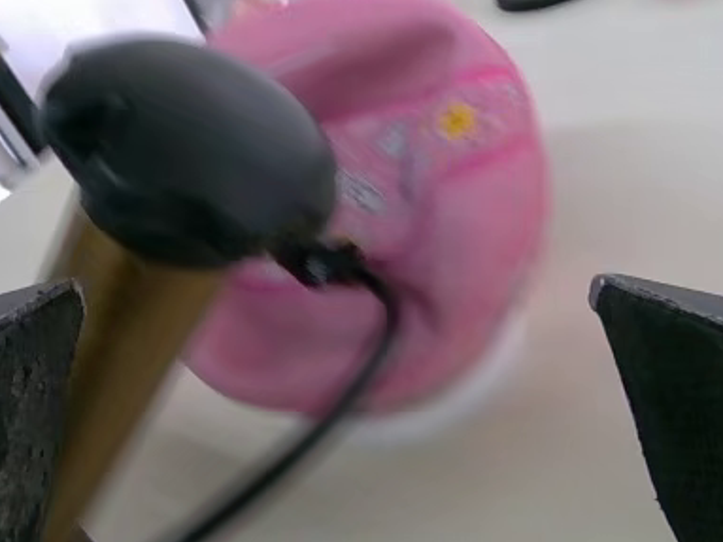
- depth of the ball located at <435, 187>: 26.3cm.
- pixel <159, 365>/pixel <697, 371> farther from lens: Pixel <159, 365>.
- the ball located at <435, 187> to pixel <482, 172> dist: 1.9cm.
- depth at pixel <225, 170>: 10.1cm.
- sensor-to-pixel <197, 121> distance: 10.1cm.
- greater camera distance (pixel <482, 172>, pixel <99, 490>): Pixel <482, 172>.
